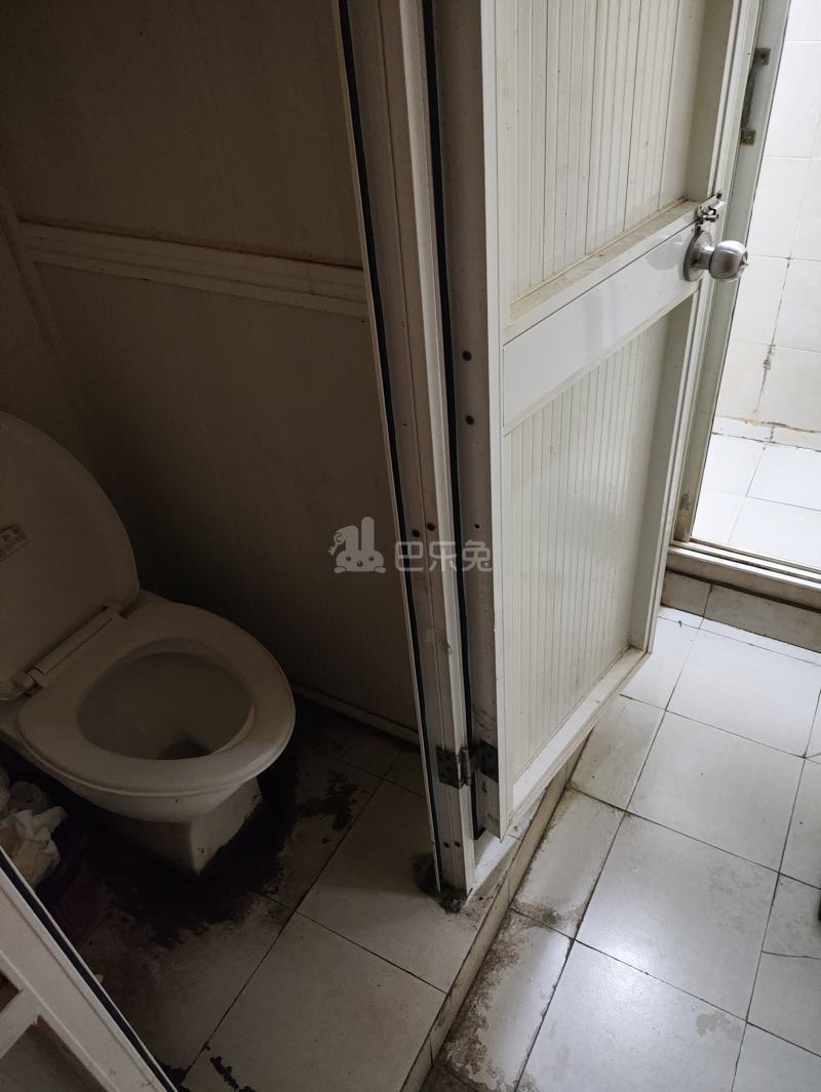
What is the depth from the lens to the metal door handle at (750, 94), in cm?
137.1
